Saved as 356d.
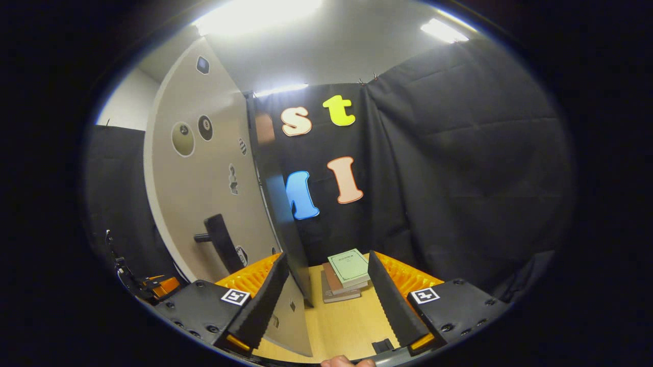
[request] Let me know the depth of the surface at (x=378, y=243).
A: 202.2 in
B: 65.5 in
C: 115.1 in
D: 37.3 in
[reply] D
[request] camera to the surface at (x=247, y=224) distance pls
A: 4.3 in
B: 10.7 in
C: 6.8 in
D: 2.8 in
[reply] B
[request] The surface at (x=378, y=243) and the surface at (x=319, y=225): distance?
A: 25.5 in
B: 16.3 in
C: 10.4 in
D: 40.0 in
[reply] B
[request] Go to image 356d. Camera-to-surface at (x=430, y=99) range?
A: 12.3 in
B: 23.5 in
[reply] B
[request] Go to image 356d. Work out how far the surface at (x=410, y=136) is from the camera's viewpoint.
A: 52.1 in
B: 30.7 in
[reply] B
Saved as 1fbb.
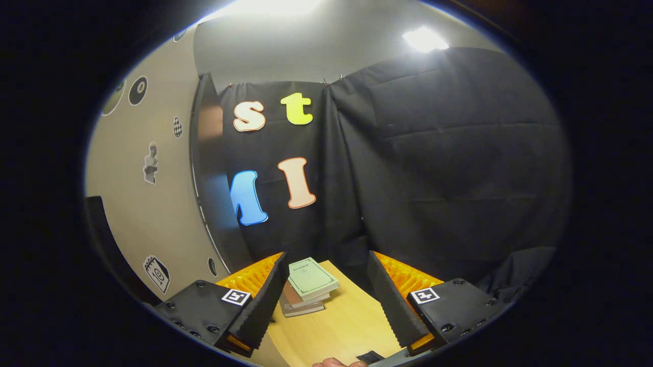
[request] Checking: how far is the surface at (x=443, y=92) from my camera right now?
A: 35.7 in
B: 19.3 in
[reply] B
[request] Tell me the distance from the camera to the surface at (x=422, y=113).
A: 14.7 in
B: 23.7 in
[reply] B
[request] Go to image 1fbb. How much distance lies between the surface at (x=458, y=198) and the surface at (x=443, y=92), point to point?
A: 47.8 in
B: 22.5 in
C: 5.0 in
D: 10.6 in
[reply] B
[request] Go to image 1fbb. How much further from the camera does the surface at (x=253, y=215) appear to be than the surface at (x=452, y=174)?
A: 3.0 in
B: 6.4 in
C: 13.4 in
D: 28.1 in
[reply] B
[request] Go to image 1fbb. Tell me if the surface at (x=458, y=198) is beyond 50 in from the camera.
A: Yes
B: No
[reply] B
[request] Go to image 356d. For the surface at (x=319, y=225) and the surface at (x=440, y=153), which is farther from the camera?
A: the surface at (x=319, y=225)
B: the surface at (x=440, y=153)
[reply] A
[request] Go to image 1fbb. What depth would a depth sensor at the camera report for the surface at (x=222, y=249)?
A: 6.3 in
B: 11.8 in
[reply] B
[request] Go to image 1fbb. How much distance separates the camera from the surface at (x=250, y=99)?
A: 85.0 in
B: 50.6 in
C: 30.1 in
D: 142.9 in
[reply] C
